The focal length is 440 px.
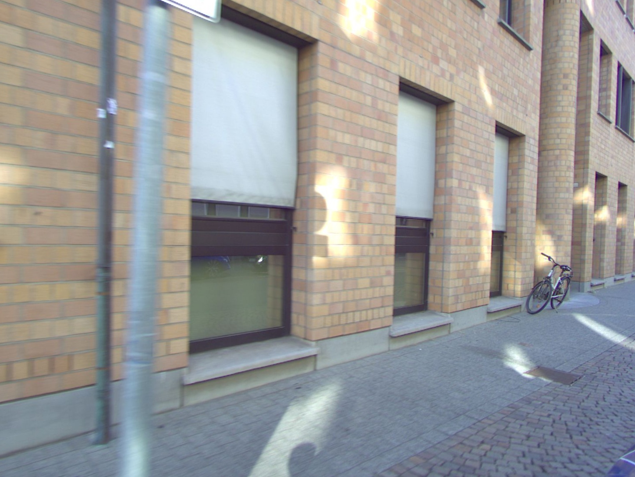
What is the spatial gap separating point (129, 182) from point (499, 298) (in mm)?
7455

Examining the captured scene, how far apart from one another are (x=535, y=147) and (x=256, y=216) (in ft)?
23.3

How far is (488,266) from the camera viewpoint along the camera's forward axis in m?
9.27

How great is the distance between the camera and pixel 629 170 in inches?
647

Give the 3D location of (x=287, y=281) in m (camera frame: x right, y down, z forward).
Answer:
(-0.35, 0.47, 4.90)

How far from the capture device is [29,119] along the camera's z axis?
110 inches

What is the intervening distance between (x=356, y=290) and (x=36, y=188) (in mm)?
3474

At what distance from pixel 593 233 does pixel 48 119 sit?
14.2 m

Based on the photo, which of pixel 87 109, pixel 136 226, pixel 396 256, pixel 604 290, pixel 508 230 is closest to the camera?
pixel 87 109

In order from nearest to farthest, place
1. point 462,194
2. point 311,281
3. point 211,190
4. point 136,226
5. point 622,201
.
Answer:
1. point 136,226
2. point 211,190
3. point 311,281
4. point 462,194
5. point 622,201

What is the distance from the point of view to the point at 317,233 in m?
4.74

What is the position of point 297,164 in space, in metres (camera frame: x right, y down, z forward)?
(-0.23, -0.81, 4.92)

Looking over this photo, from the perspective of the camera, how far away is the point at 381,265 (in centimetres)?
555

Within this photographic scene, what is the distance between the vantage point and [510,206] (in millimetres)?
9242

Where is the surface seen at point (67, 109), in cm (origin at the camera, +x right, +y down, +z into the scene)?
(-177, -88, 296)

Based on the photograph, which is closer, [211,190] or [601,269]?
[211,190]

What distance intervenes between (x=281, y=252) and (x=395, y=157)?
2.01 meters

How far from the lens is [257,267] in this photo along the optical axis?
490 centimetres

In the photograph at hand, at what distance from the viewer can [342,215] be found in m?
5.01

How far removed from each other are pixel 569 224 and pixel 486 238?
15.0ft

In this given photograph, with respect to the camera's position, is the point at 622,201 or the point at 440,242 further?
the point at 622,201

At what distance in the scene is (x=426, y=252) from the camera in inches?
279

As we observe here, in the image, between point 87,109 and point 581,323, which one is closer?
point 87,109
